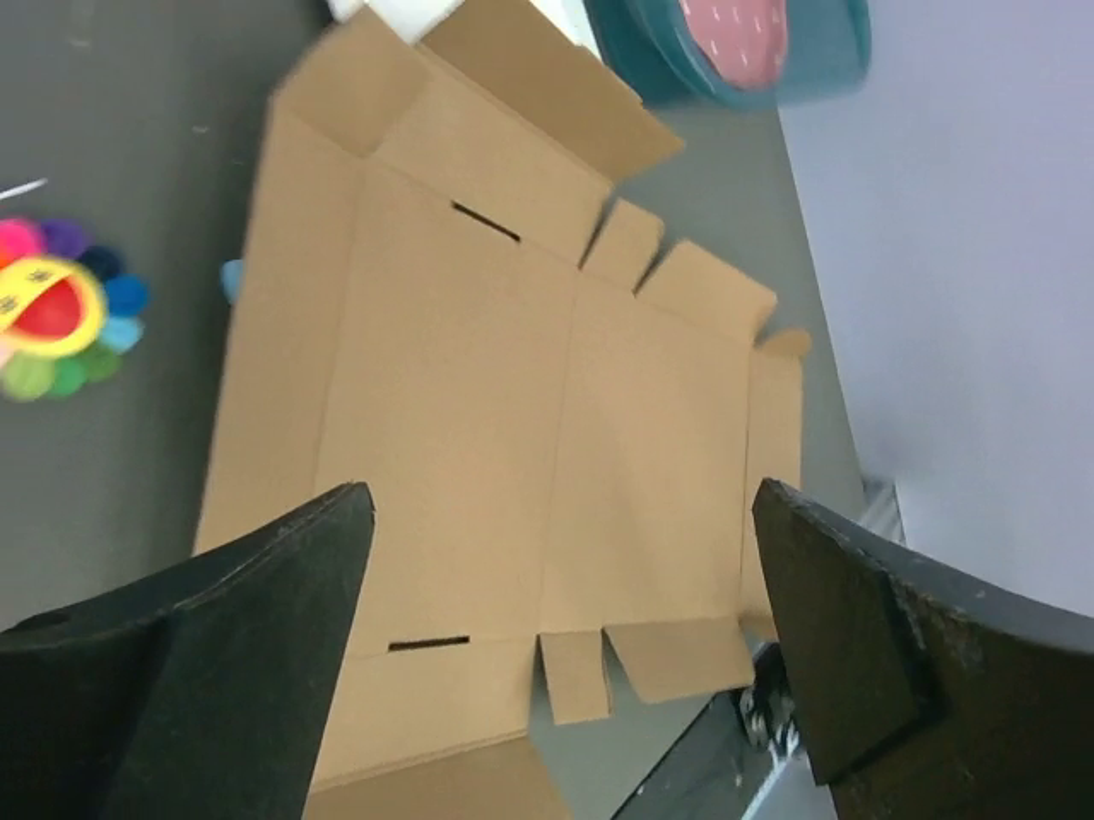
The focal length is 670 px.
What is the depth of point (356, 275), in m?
0.367
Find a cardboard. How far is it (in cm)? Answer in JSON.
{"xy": [472, 337], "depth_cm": 42.5}
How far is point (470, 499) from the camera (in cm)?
41.9
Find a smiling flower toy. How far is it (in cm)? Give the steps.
Position in the image: (70, 299)
Opposite edges: (74, 224), (74, 392)
Apparent size = 392 - 224 = 168 px
True size ≈ 6.9 cm
Depth = focal length × true size / apparent size = 670 × 6.9 / 168 = 27.5 cm
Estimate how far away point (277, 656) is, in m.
0.102
